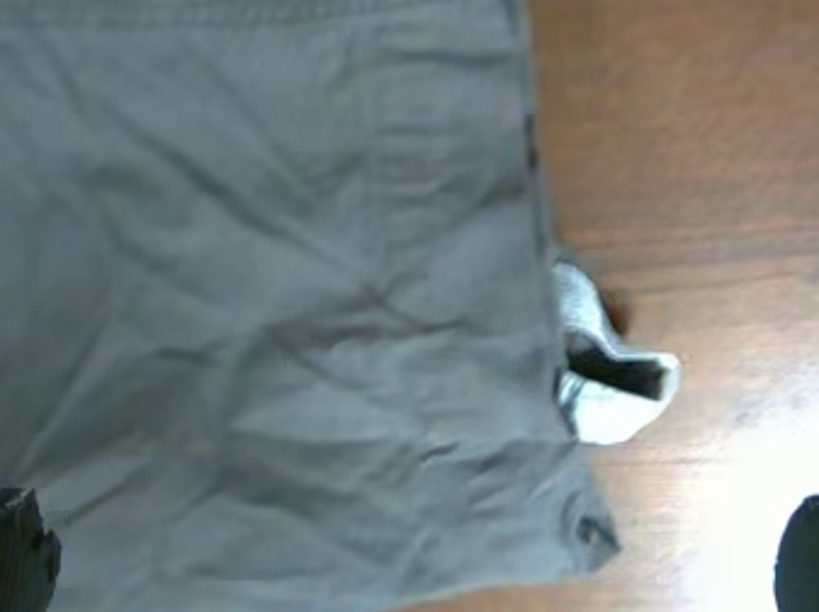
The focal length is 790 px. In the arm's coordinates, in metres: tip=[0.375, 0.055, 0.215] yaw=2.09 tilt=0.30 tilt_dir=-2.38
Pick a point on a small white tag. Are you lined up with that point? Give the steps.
Small white tag: pixel (618, 375)
Where the gripper would land: (458, 258)
Offset right in the picture ≈ 0.064 m
Offset up in the picture ≈ -0.046 m
Picture right, in the arm's axes = (cos(yaw), sin(yaw)) = (cos(2.09), sin(2.09)) = (-0.496, 0.868)
Picture up, in the arm's axes = (-sin(yaw), cos(yaw)) = (-0.868, -0.496)
Move = offset right · picture right + offset up · picture up = 0.064 · (-0.496, 0.868) + (-0.046) · (-0.868, -0.496) = (0.008, 0.078) m
New position = tip + move = (0.375, 0.055) + (0.008, 0.078) = (0.383, 0.133) m
Distance to move = √(0.008² + 0.078²) = 0.078 m
Lined up (within 0.02 m)? 0.078 ≥ 0.02, so no
